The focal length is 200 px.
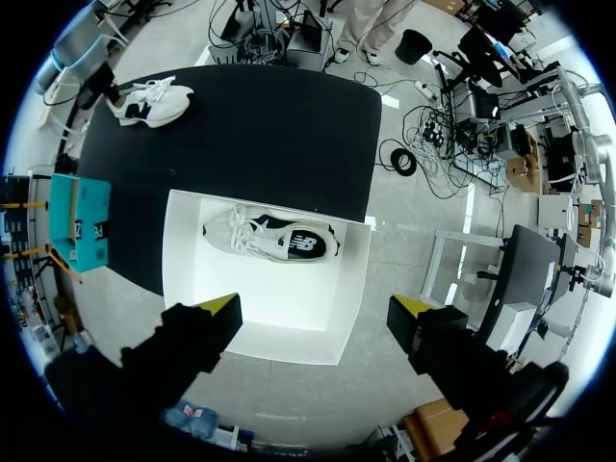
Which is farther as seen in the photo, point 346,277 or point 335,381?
point 335,381

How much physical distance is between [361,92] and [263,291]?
0.583m

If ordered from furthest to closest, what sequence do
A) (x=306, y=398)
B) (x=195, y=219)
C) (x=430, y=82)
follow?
(x=306, y=398)
(x=430, y=82)
(x=195, y=219)

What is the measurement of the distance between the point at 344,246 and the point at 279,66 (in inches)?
20.63

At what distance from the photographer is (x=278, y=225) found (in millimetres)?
388

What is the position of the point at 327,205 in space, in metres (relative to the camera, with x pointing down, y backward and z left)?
(-0.050, -0.472, -0.036)

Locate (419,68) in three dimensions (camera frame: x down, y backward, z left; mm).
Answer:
(-1419, -1211, -961)

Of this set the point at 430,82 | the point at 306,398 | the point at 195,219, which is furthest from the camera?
the point at 306,398

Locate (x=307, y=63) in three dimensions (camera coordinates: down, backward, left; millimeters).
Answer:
(-992, -935, 28)

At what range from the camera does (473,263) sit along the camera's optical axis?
1.379 m

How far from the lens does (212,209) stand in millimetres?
445

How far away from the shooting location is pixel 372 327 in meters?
1.336

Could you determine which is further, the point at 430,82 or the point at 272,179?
the point at 430,82

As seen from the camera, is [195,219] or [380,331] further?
[380,331]

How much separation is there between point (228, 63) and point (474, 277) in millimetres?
2631

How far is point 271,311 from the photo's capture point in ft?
1.558

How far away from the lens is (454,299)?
1.388 metres

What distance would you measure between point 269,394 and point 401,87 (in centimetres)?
282.8

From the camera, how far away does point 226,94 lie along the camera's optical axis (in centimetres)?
42.9

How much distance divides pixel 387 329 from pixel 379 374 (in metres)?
0.535

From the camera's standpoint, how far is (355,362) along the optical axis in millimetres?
1353

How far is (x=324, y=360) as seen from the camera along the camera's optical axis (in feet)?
1.206

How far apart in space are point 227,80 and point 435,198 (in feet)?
4.825
